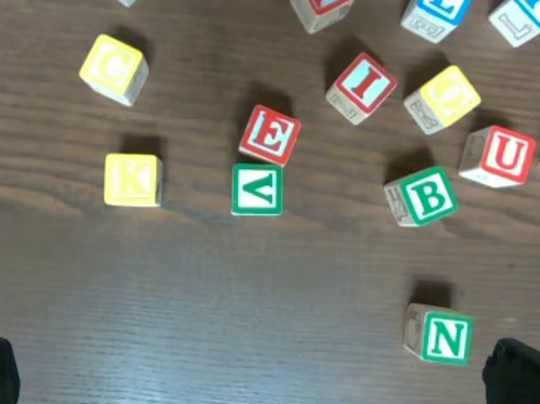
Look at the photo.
Input: Between the red-framed cube at (271, 131) and the yellow-faced cube at (447, 98), which has the larger pixel column number, counting from the image's left edge: the red-framed cube at (271, 131) or the yellow-faced cube at (447, 98)? Format: JSON
Output: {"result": "the yellow-faced cube"}
Input: Should a stitched panorama frame go on the left or right edge to reveal more space on the yellow-faced cube at (447, 98)'s side of the gripper? Format: JSON
Output: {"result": "right"}
